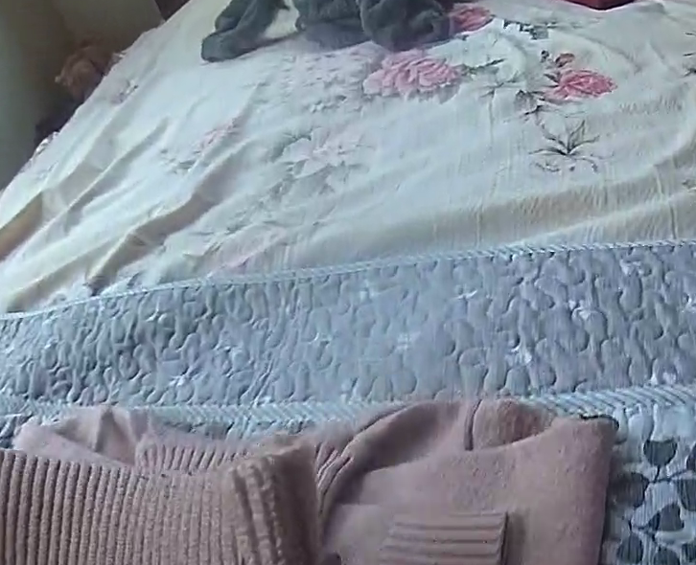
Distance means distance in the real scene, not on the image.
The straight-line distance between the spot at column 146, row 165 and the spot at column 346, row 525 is 73.1 centimeters.
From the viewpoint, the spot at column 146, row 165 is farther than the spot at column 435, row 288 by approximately 40.6 centimeters.
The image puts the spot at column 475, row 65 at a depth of 79.0 centimeters.
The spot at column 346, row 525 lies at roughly 33.5 centimeters from the camera.
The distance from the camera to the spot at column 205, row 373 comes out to 52.2 centimeters.
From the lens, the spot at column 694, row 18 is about 75.6 centimeters away.
